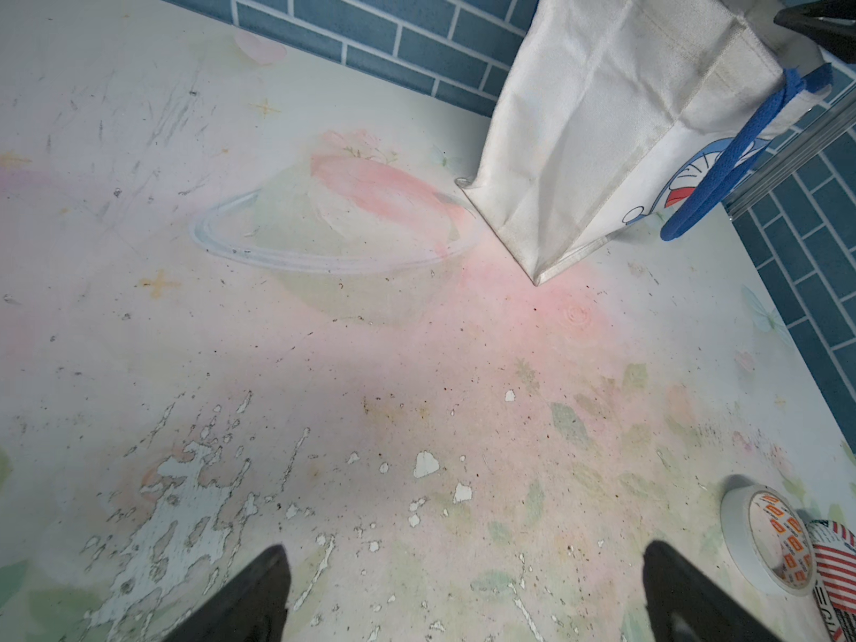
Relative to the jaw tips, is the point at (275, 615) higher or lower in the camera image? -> The point at (275, 615) is lower in the camera image.
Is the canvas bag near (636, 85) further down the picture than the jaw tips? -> No.
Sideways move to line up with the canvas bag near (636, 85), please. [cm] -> Should be 13.2 cm to the right.
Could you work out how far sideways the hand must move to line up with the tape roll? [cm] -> For the tape roll: 31.8 cm to the right.
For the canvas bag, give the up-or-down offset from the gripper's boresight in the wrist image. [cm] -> 12.9 cm up relative to the gripper axis.
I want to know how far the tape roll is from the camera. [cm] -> 38.2 cm, roughly.
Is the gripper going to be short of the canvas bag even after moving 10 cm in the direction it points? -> Yes
